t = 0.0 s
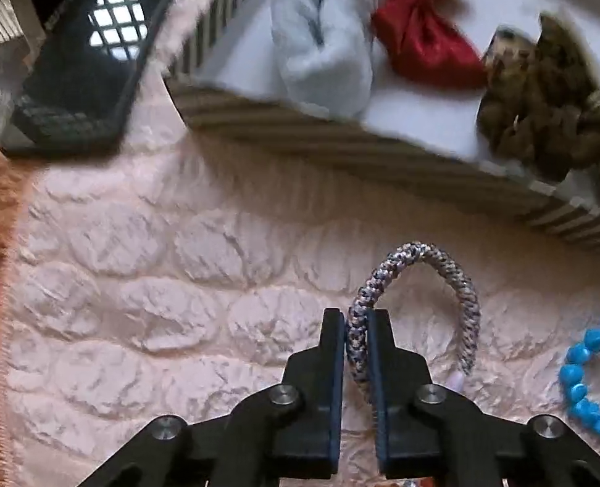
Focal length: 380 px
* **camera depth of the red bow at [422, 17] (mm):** 151
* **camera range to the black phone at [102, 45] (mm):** 156
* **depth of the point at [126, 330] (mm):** 132
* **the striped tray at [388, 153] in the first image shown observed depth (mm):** 123
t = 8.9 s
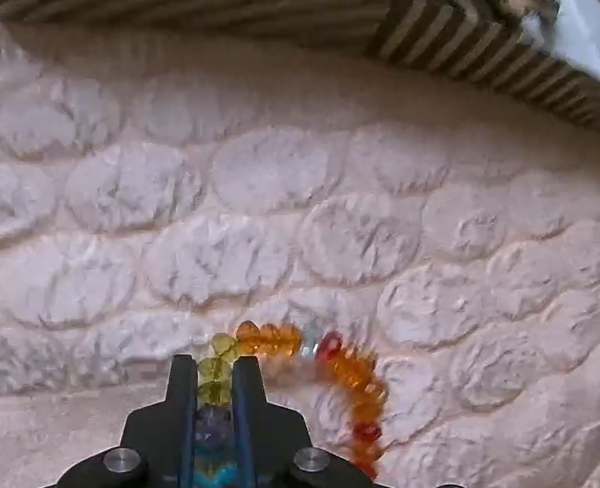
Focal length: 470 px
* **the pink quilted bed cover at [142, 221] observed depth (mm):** 134
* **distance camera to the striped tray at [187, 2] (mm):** 141
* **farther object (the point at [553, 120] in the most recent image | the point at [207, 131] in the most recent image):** point at [553, 120] in the most recent image
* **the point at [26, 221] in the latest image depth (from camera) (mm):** 123
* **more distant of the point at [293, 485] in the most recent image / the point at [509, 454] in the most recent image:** point at [509, 454] in the most recent image
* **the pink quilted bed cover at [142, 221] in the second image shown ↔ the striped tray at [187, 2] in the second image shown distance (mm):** 78
